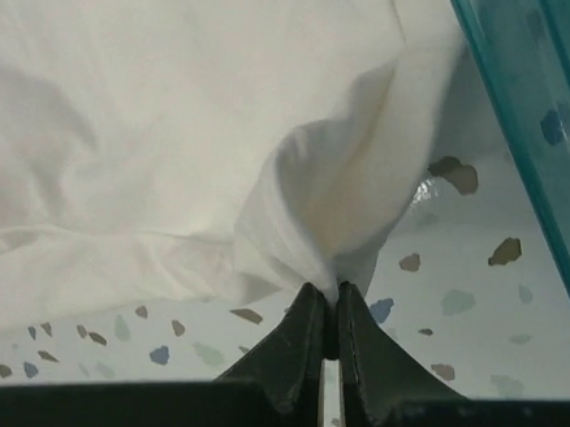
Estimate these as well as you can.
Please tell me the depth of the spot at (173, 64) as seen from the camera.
~217 millimeters
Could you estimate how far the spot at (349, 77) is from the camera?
~182 millimeters
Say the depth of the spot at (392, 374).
~77 millimeters
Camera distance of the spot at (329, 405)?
~99 millimeters
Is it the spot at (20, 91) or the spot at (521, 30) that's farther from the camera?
the spot at (20, 91)
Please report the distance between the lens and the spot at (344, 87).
~183 millimeters
